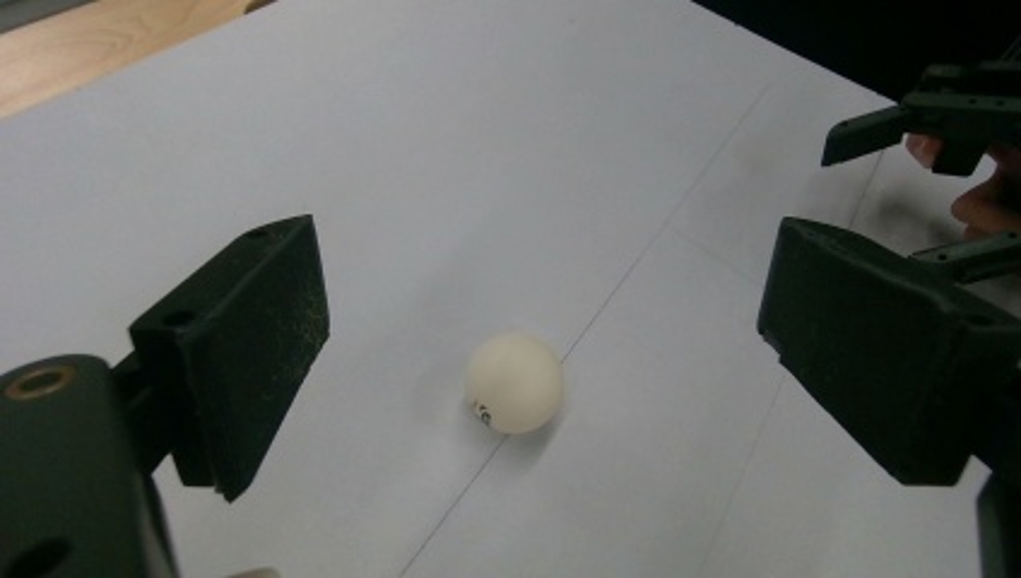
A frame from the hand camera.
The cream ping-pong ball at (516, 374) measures 36 mm across.
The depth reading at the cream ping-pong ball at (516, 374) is 196 mm.
